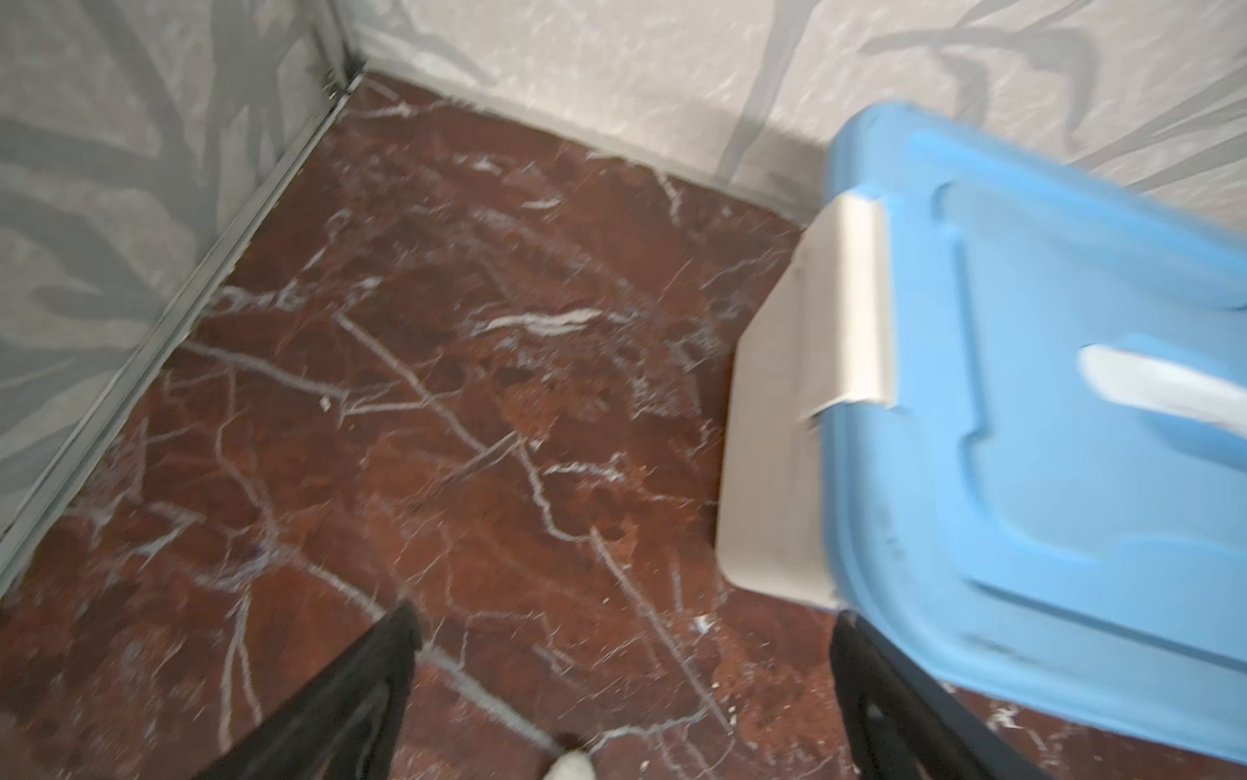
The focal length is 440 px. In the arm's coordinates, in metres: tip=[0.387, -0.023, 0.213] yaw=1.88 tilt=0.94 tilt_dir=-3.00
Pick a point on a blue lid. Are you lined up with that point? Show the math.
Blue lid: at (1036, 515)
Going straight down, the gripper lands at: (545, 626)
Offset right in the image: about 0.149 m
Offset up in the image: about 0.031 m
Image right, in the arm's axes = (cos(yaw), sin(yaw)) = (cos(1.88), sin(1.88)) = (-0.304, 0.953)
Image up, in the arm's axes = (-sin(yaw), cos(yaw)) = (-0.953, -0.304)
Move = offset right * image right + offset up * image up = 0.149 * (-0.304, 0.953) + 0.031 * (-0.953, -0.304) = (-0.075, 0.133) m
Goal = tip + move = (0.387, -0.023) + (-0.075, 0.133) = (0.312, 0.110) m
Length of the move = sqrt((-0.075)^2 + 0.133^2) = 0.153 m
Lined up (within 0.02 m)? 0.153 >= 0.02, so no
